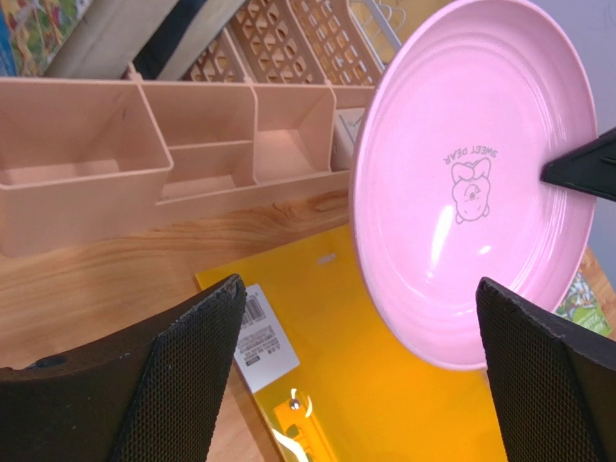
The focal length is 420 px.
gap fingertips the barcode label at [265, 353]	7in
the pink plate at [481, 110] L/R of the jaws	right
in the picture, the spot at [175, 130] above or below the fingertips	above
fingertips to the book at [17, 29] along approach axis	7in
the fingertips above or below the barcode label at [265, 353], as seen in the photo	above
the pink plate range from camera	9in
